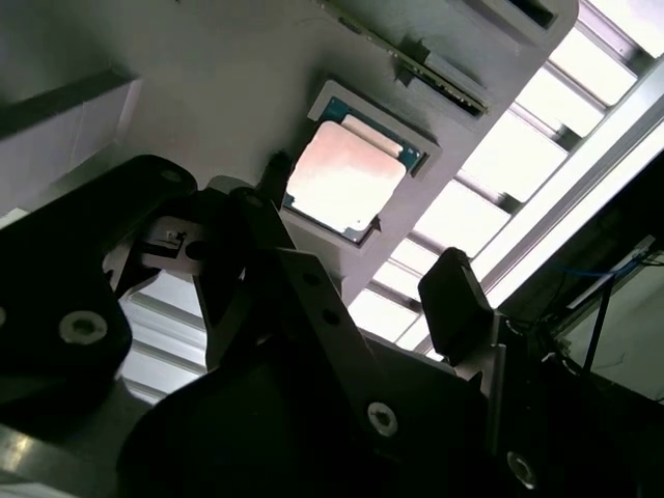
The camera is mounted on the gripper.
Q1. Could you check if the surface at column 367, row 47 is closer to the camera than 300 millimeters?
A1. yes

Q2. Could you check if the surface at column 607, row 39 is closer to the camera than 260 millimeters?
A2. yes

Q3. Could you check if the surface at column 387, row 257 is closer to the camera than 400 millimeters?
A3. yes

